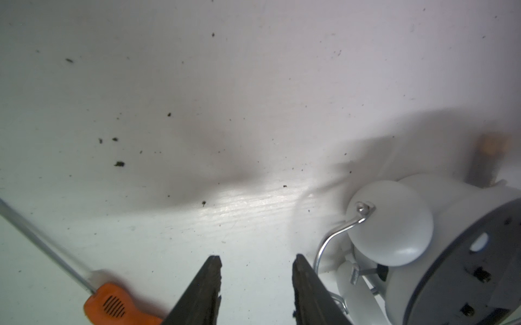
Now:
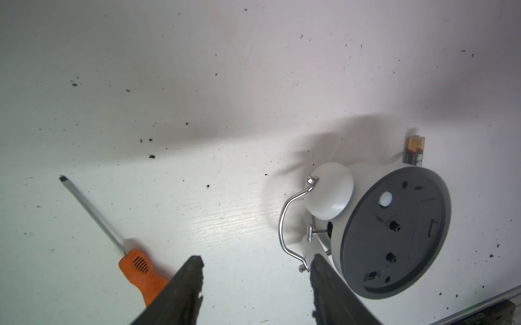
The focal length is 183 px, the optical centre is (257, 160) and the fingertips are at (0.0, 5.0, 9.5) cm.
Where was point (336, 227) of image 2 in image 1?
[400, 278]
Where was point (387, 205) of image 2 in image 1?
[479, 250]
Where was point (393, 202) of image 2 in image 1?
[488, 244]
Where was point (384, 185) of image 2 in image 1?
[484, 226]
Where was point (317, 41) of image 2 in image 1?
out of view
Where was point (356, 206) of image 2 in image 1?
[439, 256]
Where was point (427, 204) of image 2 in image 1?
out of view
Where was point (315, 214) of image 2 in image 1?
[368, 256]
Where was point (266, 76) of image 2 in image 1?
[292, 40]
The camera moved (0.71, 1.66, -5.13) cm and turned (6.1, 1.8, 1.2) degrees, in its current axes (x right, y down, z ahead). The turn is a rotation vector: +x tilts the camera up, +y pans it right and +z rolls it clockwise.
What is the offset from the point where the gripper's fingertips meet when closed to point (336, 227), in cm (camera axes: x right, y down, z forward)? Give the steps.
Match in image 1: (400, 278)
Lens distortion: small
With the camera's turn undone = (400, 278) rotated by (-6.1, -1.8, -1.2) degrees = (404, 301)
Disparity in y = 301 - 227 = 74 px
Pixels from centre = 301 - 160 = 141 px
Depth = (focal length * move down - pixels from centre * move ahead) / disparity = (183 * 1.66 - 141 * (-5.13)) / 74 = (303.78 - (-723.33)) / 74 = 1027.11 / 74 = 13.9 cm
Right of the camera: about 6.0 cm
Down from the camera: about 4.8 cm
Offset = (right, down, depth) - fingertips = (6.0, 4.8, 13.9) - (0.0, 5.0, 9.5) = (6.0, -0.2, 4.4) cm
Between the fingers? no
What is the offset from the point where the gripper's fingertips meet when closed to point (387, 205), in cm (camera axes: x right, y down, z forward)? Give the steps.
Match in image 1: (479, 250)
Lens distortion: small
With the camera's turn undone = (479, 250) rotated by (-6.1, -1.8, -1.2) degrees = (480, 267)
Disparity in x = 480 - 387 = 93 px
Pixels from centre = 480 - 257 = 223 px
Depth = (focal length * move right - pixels from centre * move ahead) / disparity = (183 * 0.71 - 223 * (-5.13)) / 93 = (129.93 - (-1143.99)) / 93 = 1273.92 / 93 = 13.7 cm
Right of the camera: about 9.8 cm
Down from the camera: about 3.2 cm
Offset = (right, down, depth) - fingertips = (9.8, 3.2, 13.7) - (0.0, 5.0, 9.5) = (9.8, -1.8, 4.2) cm
Between the fingers? no
